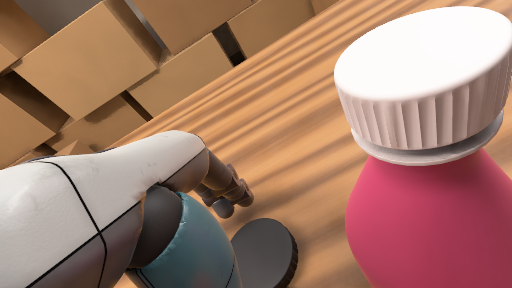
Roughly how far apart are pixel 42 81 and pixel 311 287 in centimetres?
197.5

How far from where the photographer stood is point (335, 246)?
200 mm

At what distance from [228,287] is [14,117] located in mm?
2217

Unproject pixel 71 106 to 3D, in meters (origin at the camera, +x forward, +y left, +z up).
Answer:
(1.656, 1.225, 0.249)

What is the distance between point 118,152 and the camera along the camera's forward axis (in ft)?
0.307

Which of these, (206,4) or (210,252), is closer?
(210,252)

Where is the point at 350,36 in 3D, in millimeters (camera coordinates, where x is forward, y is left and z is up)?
(418, -158, 180)

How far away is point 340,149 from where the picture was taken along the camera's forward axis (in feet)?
0.867

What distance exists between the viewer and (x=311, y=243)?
0.211m

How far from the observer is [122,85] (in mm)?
1656

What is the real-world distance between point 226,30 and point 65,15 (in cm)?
128.2

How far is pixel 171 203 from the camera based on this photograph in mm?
93

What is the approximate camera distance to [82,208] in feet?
0.224

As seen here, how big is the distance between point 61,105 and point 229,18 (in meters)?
1.241

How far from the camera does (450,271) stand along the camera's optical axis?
0.067 meters

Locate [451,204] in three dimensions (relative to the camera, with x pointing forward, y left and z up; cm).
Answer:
(6.0, -4.7, -1.5)

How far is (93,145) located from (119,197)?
7.218ft

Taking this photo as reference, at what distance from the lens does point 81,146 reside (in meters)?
1.791

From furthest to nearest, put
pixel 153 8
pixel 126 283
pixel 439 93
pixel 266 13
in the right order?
pixel 266 13 → pixel 153 8 → pixel 126 283 → pixel 439 93

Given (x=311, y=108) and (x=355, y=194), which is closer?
(x=355, y=194)

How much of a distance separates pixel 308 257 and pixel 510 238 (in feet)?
0.518

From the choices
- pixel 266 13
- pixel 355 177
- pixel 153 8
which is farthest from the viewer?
pixel 266 13

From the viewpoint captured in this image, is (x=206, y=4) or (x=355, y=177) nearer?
(x=355, y=177)
